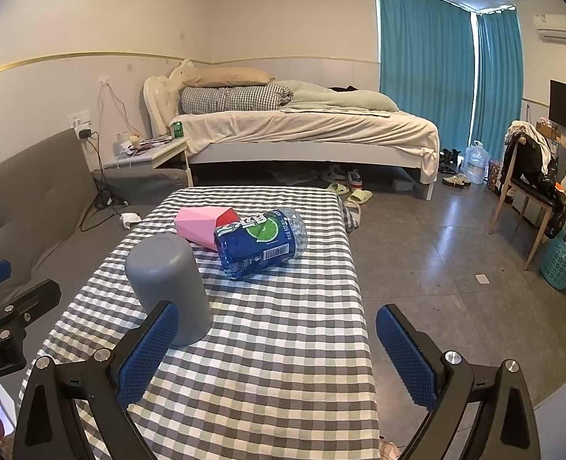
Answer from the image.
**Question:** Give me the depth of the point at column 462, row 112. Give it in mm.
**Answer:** Estimated at 2560 millimeters.

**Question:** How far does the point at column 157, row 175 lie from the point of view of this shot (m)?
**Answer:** Roughly 0.943 meters from the viewpoint.

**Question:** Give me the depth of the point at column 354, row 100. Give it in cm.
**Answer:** Roughly 188.1 centimeters from the viewpoint.

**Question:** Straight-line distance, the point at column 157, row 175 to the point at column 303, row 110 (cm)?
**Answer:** Roughly 124.0 centimeters.

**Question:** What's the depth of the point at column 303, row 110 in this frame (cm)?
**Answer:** Roughly 171.1 centimeters.

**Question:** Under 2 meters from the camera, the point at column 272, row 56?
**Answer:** No

